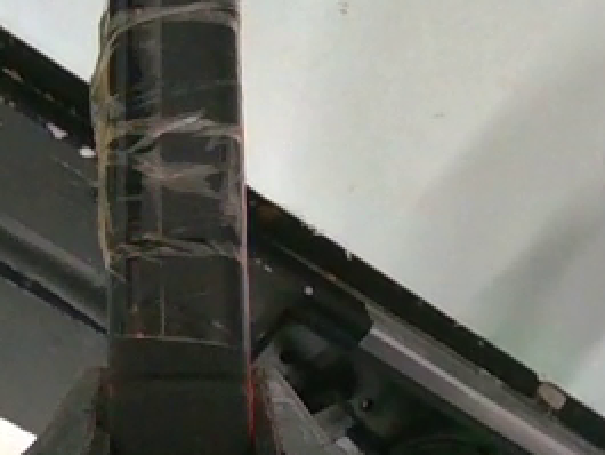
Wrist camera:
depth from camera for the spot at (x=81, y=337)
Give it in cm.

37.9 cm.

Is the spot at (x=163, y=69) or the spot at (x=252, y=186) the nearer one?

The spot at (x=163, y=69).

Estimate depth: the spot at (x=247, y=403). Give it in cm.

11.9 cm.

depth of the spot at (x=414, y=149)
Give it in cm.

37.0 cm.

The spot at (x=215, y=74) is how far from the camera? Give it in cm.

12.8 cm.

